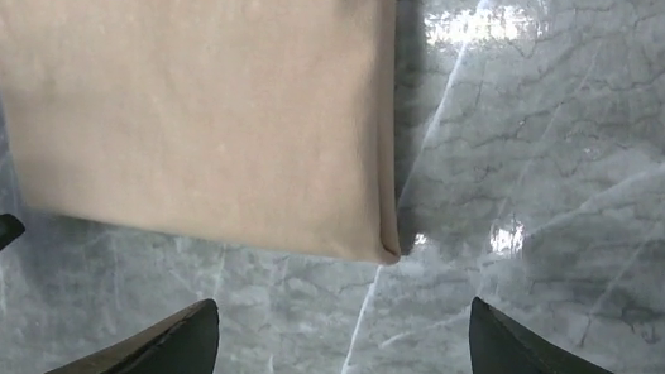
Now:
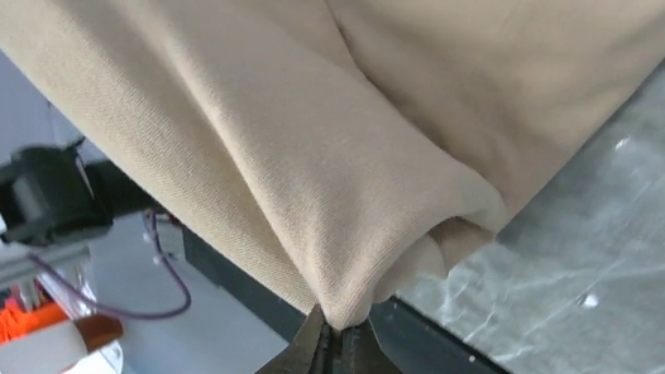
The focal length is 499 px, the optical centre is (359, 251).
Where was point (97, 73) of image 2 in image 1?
out of view
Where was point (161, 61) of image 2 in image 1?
out of view
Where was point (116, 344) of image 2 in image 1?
out of view
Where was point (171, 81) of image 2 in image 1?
out of view
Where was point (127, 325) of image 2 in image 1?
out of view
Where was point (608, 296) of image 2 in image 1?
out of view
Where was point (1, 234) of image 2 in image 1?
out of view
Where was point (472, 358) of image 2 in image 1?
out of view
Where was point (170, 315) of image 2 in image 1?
out of view
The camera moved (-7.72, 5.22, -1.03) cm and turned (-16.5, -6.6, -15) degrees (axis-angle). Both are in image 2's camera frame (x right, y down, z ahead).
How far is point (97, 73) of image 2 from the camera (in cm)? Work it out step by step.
Same point in image 1: out of view, so can't triangulate
Depth ~ 16.0 cm
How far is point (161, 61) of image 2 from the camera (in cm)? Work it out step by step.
Same point in image 1: out of view, so can't triangulate
Depth ~ 15.6 cm
